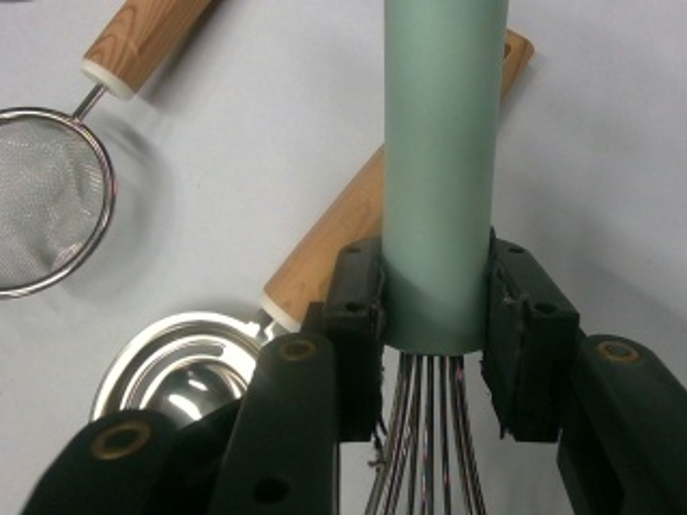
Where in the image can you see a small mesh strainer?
[13, 202]

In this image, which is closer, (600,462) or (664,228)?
(600,462)

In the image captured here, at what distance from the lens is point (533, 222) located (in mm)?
147

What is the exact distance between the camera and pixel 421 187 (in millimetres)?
86

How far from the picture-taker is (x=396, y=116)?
3.36 inches

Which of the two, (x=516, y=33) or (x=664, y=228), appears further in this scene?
(x=516, y=33)

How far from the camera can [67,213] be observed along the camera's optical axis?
0.644ft

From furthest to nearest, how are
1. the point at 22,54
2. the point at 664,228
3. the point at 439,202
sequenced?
the point at 22,54
the point at 664,228
the point at 439,202

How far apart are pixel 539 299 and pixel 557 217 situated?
3.13 inches

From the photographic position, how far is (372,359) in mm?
78

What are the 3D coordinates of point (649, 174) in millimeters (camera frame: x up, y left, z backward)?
(26, -97, -140)

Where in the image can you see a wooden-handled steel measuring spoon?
(187, 376)

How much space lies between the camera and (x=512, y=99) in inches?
6.17

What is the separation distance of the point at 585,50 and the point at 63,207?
0.206 m

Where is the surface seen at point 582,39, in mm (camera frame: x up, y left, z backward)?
(75, -83, -154)

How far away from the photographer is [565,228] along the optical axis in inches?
5.68

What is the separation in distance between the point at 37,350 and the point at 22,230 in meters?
0.050

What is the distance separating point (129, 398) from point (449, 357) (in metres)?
0.119

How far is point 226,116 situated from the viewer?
0.188 metres

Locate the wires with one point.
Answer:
(428, 440)
